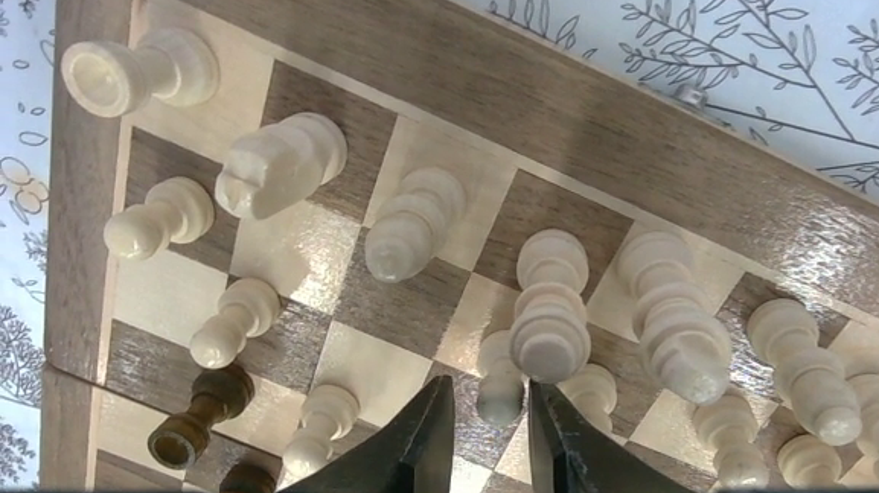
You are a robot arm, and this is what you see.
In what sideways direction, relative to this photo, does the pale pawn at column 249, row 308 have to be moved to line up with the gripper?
Right
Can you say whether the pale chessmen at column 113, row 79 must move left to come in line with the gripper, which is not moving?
No
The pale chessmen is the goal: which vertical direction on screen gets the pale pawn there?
Up
